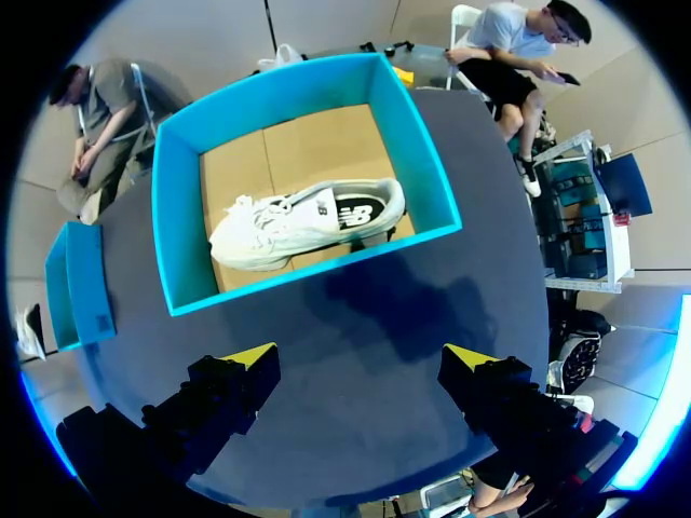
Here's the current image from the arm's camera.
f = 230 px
Query: distance from the shoe @ column 309, row 222 to the point at column 398, row 280 in inches?
Result: 7.3
Query: Does the camera see the point at column 308, row 141 from a shorter distance than the shoe @ column 309, row 222? Return a boolean.
Result: false
Query: Tell me the distance from the viewpoint to the point at column 301, row 213. Report lengths in inches.
Result: 10.4
Query: What depth would a depth sensor at the camera report for the point at column 347, row 96 in inches?
Result: 13.1
Query: distance from camera to the point at column 398, row 280 in inches?
Result: 14.9
Query: What's the distance from my viewpoint to the point at column 501, row 119 in inches?
Result: 30.4
Query: Find which of the point at column 375, row 376 and the point at column 552, row 300 lies farther from the camera.
Result: point at column 552, row 300
Query: what's the real distance the point at column 308, row 141 to the point at column 375, row 376
Report lengths in inches.
Result: 17.2
